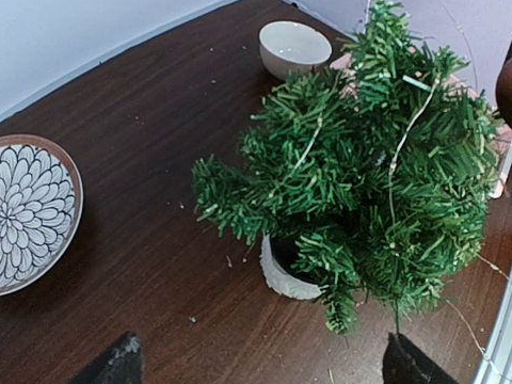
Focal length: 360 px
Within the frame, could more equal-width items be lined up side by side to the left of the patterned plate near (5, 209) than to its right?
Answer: no
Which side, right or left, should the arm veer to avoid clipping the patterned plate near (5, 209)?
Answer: right
